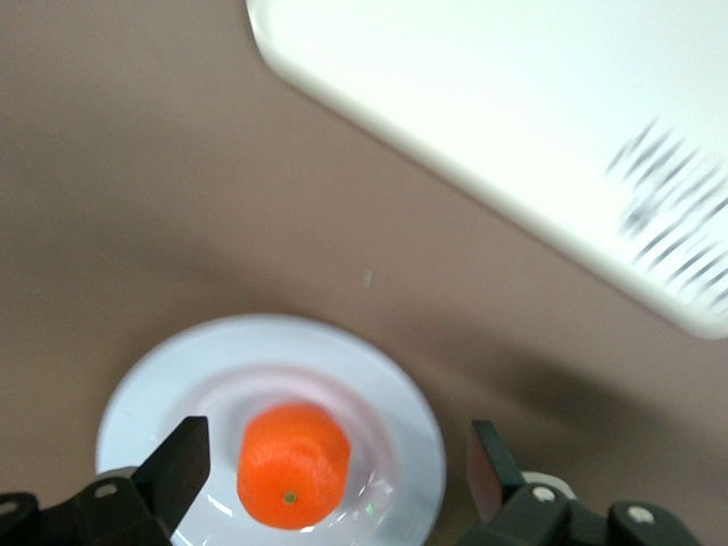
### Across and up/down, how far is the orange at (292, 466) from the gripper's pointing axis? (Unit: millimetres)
Left 33 mm; down 55 mm.

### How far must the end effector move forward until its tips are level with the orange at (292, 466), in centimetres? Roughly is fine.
~9 cm.

